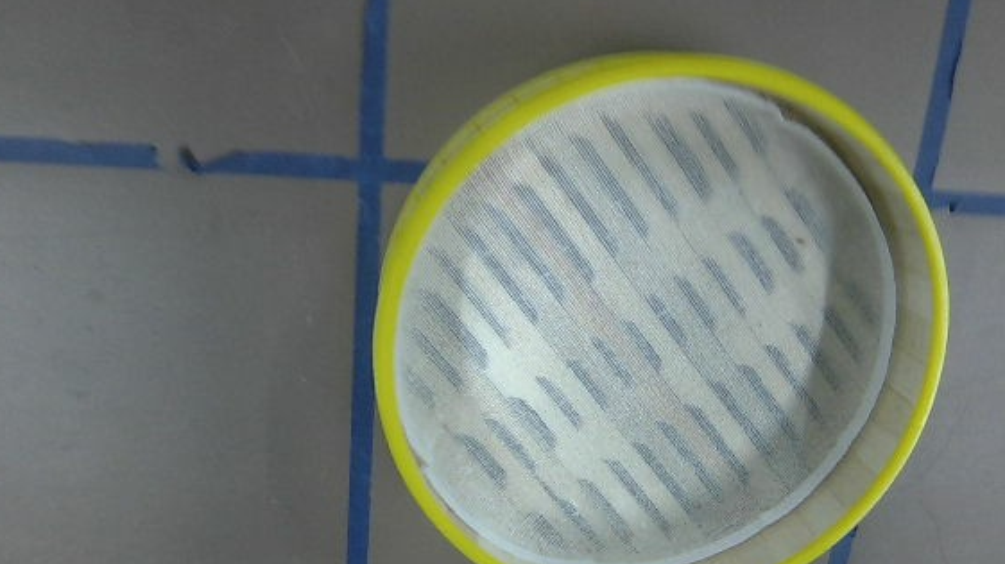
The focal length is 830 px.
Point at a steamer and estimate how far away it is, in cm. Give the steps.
Location: (391, 342)
Endpoints: (375, 325), (946, 346)
Size in the image = sqrt((946 - 375)^2 + (346 - 325)^2) = 571 px
Real size ≈ 22.3 cm
Distance from the camera = focal length * real size / size in the image = 830 * 22.3 / 571 = 32.4 cm
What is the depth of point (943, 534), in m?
0.423
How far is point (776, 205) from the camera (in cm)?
33.6
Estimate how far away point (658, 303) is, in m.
0.345
